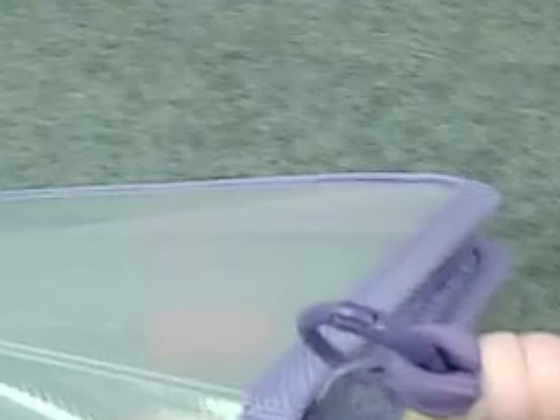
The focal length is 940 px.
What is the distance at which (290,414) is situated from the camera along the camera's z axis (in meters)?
0.104

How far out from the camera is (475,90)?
464 mm

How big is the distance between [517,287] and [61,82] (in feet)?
0.695

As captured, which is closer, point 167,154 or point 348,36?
point 167,154

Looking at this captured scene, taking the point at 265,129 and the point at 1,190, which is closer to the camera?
the point at 1,190

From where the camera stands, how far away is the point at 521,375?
0.125 metres

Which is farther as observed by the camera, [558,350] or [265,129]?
[265,129]

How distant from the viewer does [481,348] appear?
0.428ft

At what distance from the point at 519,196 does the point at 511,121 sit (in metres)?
0.055

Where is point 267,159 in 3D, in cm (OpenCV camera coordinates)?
(-0.5, -2.1, 39.9)

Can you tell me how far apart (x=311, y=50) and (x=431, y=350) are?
1.142ft

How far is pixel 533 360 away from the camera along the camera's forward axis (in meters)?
0.126

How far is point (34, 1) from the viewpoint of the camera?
461 mm

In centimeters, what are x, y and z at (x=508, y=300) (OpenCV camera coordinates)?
(8.8, 3.5, 35.8)

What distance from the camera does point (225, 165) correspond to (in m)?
0.392

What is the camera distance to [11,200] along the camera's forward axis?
352 millimetres

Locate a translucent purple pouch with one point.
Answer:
(71, 317)

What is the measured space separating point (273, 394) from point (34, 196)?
270 millimetres
